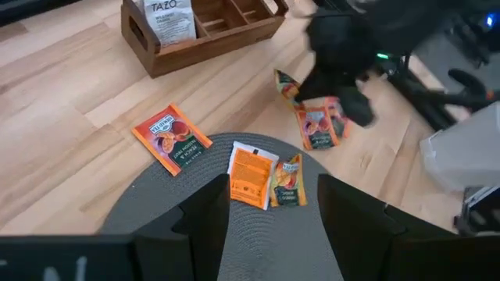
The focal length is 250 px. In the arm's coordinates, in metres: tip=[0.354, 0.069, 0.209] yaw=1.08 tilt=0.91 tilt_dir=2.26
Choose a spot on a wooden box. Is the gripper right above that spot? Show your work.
Wooden box: pixel (237, 23)
Going straight down, the gripper lands at: (178, 237)
Offset right in the picture ≈ 0.040 m
Offset up in the picture ≈ 0.315 m
Picture right, in the arm's axes = (cos(yaw), sin(yaw)) = (cos(1.08), sin(1.08)) = (0.471, 0.882)
Picture up, in the arm's axes = (-sin(yaw), cos(yaw)) = (-0.882, 0.471)
Move = offset right × picture right + offset up × picture up = 0.040 × (0.471, 0.882) + 0.315 × (-0.882, 0.471) = (-0.259, 0.184) m
Goal = tip + move = (0.354, 0.069) + (-0.259, 0.184) = (0.095, 0.253) m
Length of the move = √((-0.259)² + 0.184²) = 0.318 m
Lined up (within 0.02 m)? 0.318 ≥ 0.02, so no
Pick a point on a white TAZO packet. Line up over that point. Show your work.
White TAZO packet: pixel (169, 14)
Going straight down, the gripper lands at: (178, 237)
Offset right in the picture ≈ -0.059 m
Offset up in the picture ≈ 0.252 m
Picture right, in the arm's axes = (cos(yaw), sin(yaw)) = (cos(1.08), sin(1.08)) = (0.471, 0.882)
Picture up, in the arm's axes = (-sin(yaw), cos(yaw)) = (-0.882, 0.471)
Move = offset right × picture right + offset up × picture up = -0.059 × (0.471, 0.882) + 0.252 × (-0.882, 0.471) = (-0.250, 0.067) m
Goal = tip + move = (0.354, 0.069) + (-0.250, 0.067) = (0.104, 0.136) m
Length of the move = √((-0.250)² + 0.067²) = 0.259 m
Lined up before the move (within 0.02 m)? 0.259 ≥ 0.02, so no
